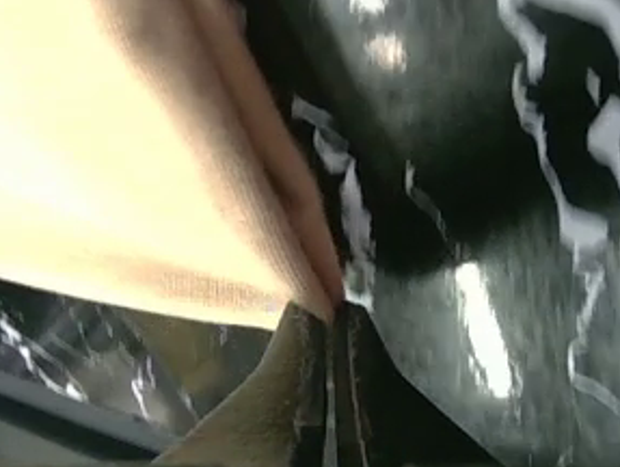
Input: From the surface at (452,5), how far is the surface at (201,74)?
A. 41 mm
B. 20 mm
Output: A
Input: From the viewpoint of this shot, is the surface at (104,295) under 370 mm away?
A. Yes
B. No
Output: A
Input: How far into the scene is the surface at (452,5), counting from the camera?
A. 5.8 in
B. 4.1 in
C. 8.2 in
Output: B
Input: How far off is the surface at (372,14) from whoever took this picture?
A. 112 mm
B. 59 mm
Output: A
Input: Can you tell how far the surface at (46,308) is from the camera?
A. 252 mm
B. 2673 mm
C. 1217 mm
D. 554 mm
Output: A
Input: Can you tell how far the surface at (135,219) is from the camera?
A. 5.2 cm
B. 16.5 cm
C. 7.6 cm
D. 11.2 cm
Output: B
